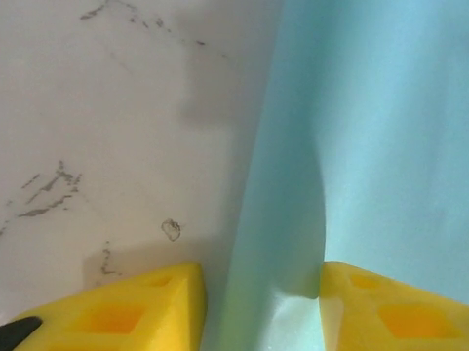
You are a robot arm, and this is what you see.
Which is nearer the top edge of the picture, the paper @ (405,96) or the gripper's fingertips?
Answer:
the paper @ (405,96)
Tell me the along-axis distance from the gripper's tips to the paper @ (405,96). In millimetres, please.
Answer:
30
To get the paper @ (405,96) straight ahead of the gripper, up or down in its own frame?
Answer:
up
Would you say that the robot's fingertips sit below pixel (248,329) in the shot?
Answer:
no
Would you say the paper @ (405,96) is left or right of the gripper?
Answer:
right
